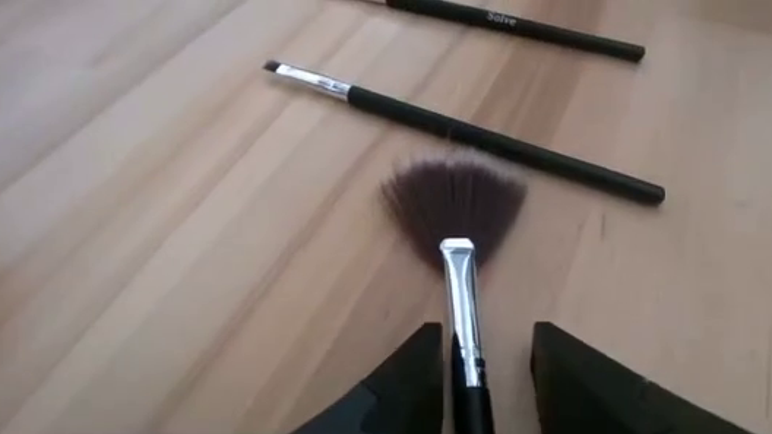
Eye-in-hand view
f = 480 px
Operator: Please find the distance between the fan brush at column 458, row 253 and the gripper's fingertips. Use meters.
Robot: 0.024m.
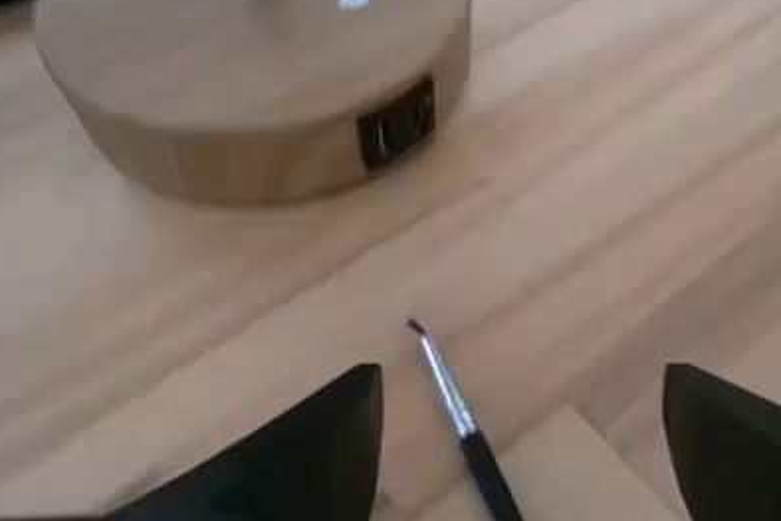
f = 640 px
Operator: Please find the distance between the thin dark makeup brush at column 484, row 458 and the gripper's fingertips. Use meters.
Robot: 0.052m.
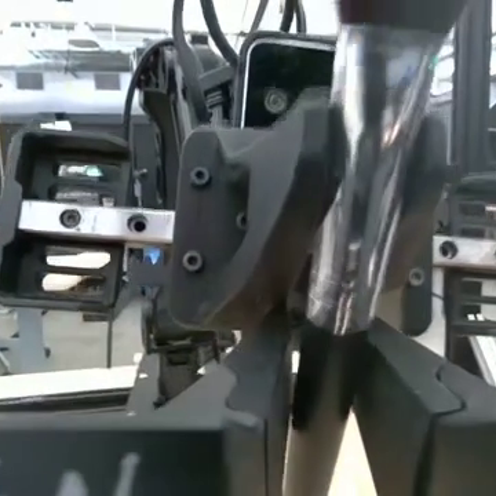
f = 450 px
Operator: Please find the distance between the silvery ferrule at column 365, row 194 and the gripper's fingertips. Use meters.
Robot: 0.042m.
